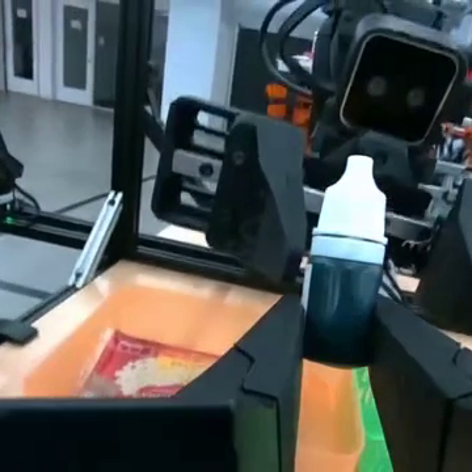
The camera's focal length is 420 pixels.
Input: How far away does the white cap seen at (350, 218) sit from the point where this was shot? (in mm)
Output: It's about 101 mm away.
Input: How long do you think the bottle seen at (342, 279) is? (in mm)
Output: About 52 mm.
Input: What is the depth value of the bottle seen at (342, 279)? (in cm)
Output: About 9.6 cm.
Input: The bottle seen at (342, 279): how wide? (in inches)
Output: Roughly 0.7 in.
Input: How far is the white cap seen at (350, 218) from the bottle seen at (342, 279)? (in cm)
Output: I'd say 1.5 cm.
